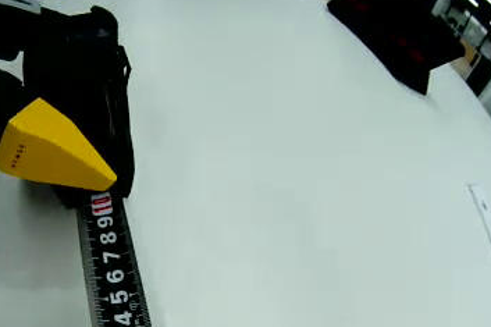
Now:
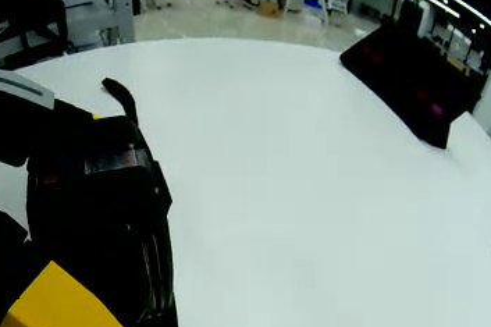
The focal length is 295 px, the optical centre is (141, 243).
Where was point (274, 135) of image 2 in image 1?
[246, 54]
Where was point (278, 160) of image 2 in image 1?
[247, 72]
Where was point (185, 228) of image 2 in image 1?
[154, 113]
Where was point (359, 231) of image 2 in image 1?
[320, 134]
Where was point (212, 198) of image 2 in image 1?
[180, 93]
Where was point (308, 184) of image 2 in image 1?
[272, 92]
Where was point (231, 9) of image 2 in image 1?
out of view
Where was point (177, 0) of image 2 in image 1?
out of view
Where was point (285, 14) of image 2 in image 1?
out of view
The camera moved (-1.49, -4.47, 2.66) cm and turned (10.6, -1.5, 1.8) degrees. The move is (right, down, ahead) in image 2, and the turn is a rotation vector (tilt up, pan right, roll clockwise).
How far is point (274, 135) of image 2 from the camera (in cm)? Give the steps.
In image 1: (246, 54)
Lens distortion: too large to triangulate
Depth by eye ≈ 22.7 cm
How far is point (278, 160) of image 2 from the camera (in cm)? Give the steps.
In image 1: (247, 72)
Lens distortion: too large to triangulate
Depth by eye ≈ 20.9 cm
